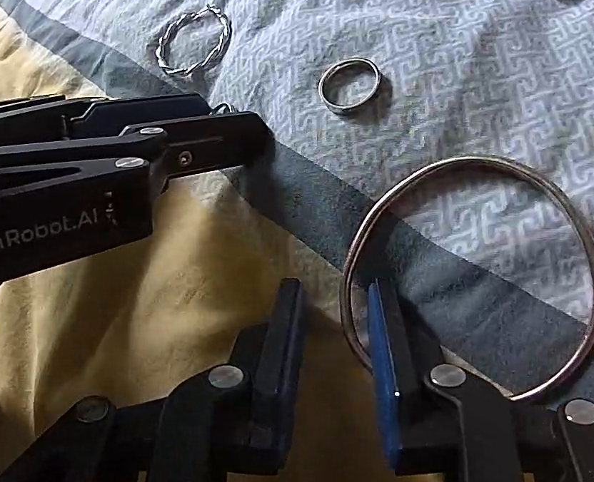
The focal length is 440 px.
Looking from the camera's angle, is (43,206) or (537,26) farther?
(537,26)

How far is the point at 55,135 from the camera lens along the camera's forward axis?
0.462 ft

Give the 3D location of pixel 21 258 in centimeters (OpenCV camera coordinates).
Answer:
(-5.7, 0.5, 7.8)

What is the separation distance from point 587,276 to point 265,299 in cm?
8.4

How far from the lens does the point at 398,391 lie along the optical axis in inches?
3.05

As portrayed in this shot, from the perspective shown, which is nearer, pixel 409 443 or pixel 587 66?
pixel 409 443

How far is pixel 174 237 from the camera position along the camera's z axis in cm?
14.3

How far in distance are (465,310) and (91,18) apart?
28.9 cm

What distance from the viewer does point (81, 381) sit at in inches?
5.42

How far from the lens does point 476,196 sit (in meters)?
0.107

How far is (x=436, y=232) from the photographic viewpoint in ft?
0.356

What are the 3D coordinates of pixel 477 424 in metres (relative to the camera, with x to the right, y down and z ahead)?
(0.030, 0.033, 0.067)

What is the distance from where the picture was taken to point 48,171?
87 millimetres

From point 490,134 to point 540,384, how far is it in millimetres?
68

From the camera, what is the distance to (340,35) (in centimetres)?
14.5

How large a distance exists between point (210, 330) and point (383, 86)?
0.090 metres

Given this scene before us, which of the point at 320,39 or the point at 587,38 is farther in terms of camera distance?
the point at 320,39
